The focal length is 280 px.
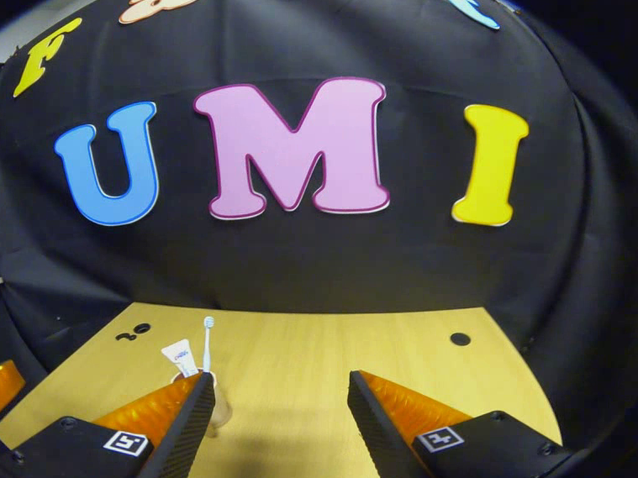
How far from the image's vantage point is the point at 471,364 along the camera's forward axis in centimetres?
45.0

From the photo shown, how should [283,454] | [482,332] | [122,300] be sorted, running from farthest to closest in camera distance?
[122,300] → [482,332] → [283,454]

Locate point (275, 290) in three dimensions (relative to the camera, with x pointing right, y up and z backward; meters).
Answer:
(-0.105, -0.141, -0.637)

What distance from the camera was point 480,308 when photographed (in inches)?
25.57

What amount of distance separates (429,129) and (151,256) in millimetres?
716

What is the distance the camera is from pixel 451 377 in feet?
1.390

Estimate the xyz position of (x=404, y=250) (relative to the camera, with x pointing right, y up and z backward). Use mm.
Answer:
(191, -27, -577)

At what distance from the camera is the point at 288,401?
39.6cm

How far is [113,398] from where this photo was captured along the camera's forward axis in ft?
1.079

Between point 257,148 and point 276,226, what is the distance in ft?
0.604

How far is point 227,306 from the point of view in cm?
67.2

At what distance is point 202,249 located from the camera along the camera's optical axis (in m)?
0.576

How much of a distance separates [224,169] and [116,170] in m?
0.265

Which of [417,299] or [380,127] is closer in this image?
[380,127]

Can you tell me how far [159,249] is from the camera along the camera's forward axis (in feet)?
1.880

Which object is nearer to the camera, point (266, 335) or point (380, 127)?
point (380, 127)

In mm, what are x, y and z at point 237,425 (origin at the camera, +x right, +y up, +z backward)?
(-122, -352, -332)

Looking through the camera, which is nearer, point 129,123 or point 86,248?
point 129,123

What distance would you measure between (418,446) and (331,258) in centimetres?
52.7

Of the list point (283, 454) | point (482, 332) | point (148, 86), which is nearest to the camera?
point (283, 454)

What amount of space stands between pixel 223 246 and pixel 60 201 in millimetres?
499

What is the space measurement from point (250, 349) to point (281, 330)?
3.97 inches

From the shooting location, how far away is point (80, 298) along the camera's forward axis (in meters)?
0.595
